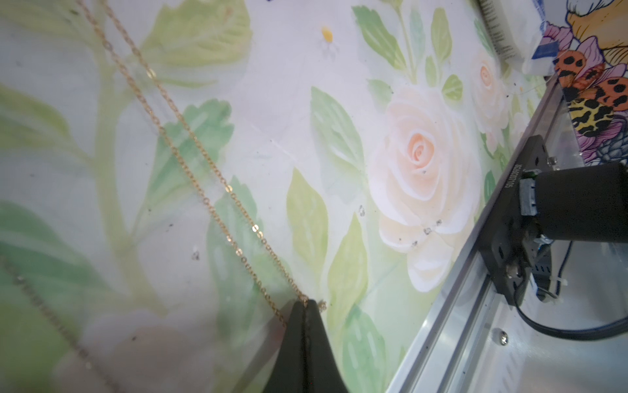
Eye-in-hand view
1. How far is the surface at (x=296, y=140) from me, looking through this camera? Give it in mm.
108 millimeters.
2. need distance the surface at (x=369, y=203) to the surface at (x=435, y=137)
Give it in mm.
88 millimeters.
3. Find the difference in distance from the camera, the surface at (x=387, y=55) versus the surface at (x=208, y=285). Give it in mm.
68 millimeters.
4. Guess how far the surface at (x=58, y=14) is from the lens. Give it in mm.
70 millimeters.
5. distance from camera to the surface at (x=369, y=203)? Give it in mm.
128 millimeters.
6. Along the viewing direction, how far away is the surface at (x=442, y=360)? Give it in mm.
147 millimeters.
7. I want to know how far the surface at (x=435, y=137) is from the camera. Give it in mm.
169 millimeters.
